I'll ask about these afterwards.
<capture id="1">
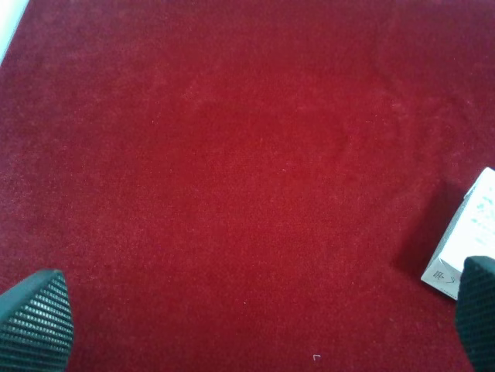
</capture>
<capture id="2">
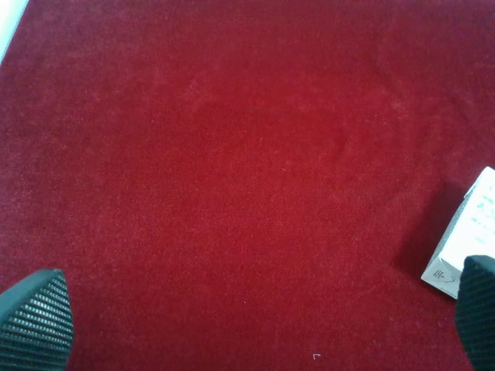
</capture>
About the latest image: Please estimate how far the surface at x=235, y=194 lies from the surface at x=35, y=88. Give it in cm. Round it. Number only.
24
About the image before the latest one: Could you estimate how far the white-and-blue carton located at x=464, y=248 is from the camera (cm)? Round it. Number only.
36
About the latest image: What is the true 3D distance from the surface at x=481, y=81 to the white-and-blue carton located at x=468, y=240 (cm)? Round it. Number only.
24
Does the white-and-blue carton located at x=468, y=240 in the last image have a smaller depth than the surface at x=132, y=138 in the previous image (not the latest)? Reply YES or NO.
YES
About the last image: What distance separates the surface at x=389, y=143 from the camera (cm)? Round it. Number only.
47
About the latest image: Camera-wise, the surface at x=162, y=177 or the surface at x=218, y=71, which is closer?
surface at x=162, y=177
